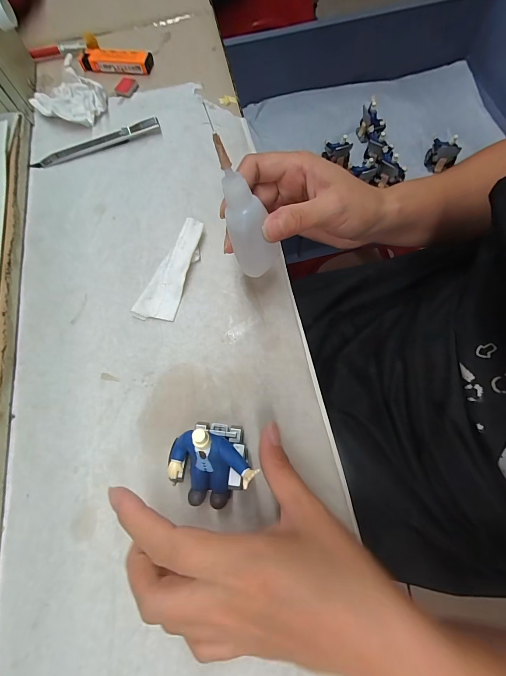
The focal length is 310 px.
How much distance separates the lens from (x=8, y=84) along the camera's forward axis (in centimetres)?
30.3

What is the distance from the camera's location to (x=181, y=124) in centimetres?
31.9

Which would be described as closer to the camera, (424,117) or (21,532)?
(21,532)

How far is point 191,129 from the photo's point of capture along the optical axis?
0.318 m

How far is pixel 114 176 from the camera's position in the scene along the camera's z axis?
30.4 cm

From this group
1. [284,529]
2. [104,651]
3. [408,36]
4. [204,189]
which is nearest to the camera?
[284,529]

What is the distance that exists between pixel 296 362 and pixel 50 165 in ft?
1.027

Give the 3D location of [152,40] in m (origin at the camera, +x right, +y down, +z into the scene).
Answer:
(-0.120, -0.357, 0.372)

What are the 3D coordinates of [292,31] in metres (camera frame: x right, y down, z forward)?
(0.071, -0.557, 0.565)

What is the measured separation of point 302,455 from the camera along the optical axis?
0.213 meters

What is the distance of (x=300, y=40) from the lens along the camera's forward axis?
0.576 m

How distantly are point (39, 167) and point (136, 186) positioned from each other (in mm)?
106

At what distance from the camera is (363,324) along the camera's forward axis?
34.1 centimetres

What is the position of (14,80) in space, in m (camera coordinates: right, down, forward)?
(-0.243, -0.261, 0.315)

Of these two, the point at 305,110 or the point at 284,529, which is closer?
the point at 284,529

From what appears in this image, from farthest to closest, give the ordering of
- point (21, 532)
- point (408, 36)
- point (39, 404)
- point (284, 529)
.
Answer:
1. point (408, 36)
2. point (39, 404)
3. point (21, 532)
4. point (284, 529)

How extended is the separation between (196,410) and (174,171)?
0.751ft

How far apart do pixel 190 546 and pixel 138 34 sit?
52.4 cm

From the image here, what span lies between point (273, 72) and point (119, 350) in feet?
2.171

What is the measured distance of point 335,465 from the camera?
0.685 feet

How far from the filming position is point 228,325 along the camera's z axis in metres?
0.246

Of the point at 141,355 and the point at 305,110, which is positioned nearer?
the point at 141,355

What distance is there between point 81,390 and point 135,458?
2.71 inches
